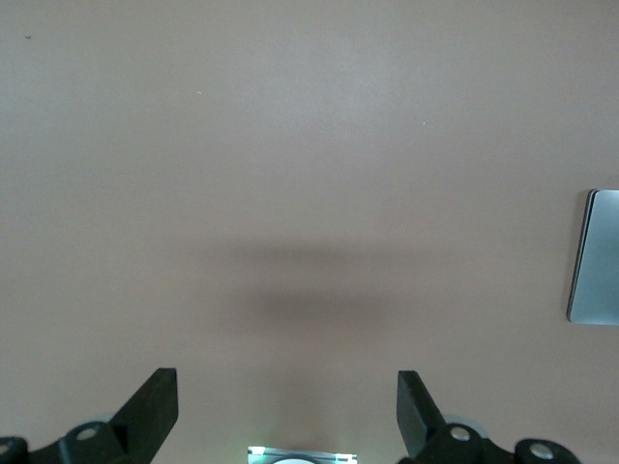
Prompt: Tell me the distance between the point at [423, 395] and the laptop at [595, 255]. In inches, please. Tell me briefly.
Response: That's roughly 22.9 inches.

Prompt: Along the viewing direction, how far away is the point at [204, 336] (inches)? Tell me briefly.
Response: It's 24.5 inches away.

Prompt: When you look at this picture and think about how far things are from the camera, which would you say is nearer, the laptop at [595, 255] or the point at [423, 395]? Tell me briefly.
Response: Closer: the point at [423, 395]

